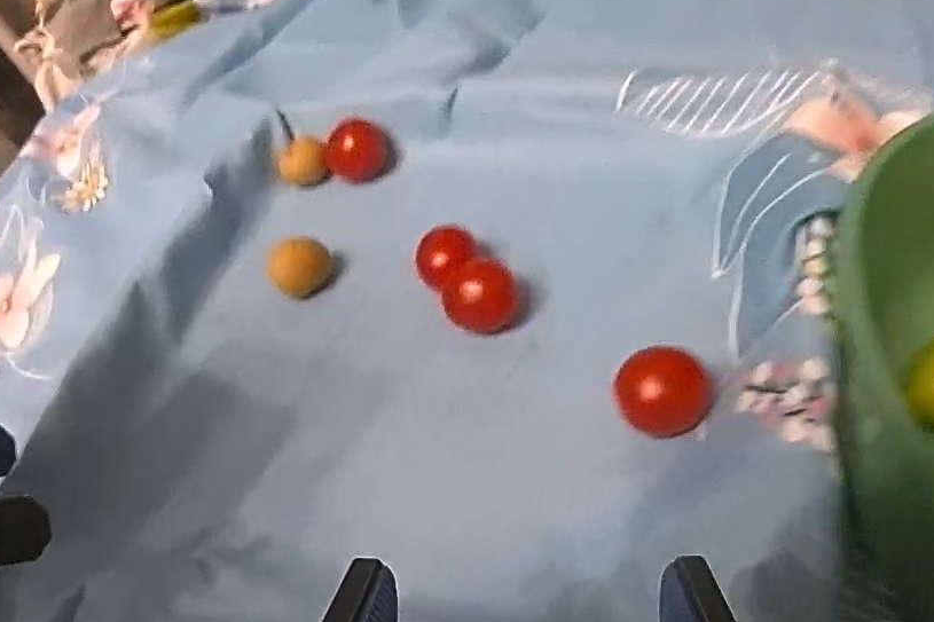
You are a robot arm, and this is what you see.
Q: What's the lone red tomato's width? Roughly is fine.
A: About 3cm.
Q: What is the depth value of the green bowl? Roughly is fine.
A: About 14cm.
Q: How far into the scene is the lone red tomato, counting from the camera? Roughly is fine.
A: About 21cm.
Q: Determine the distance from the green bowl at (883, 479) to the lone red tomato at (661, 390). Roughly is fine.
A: About 8cm.
